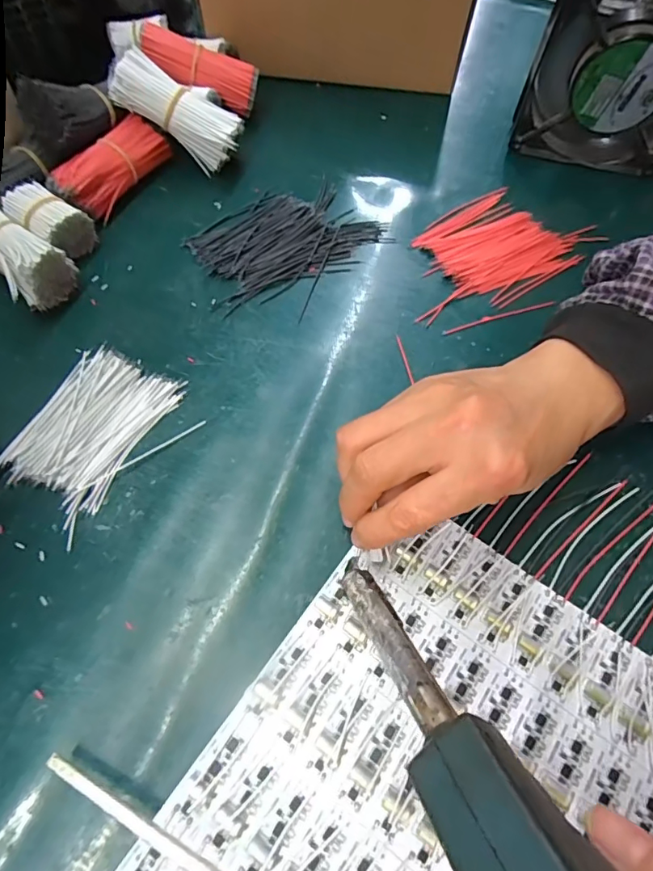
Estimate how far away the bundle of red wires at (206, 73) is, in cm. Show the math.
Edge pixels: (139, 33), (255, 95)
Real span ≈ 10.1 cm
Apparent span = √((255 − 139)² + (95 − 33)²) = 132 px
Focal length ≈ 490 px
Depth = focal length × real span / apparent span = 490 × 10.1 / 132 = 37.5 cm
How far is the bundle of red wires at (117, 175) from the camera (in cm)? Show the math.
Edge pixels: (151, 124), (73, 204)
Real span ≈ 8.1 cm
Apparent span = √((151 − 73)² + (204 − 124)²) = 112 px
Depth = focal length × real span / apparent span = 490 × 8.1 / 112 = 35.4 cm
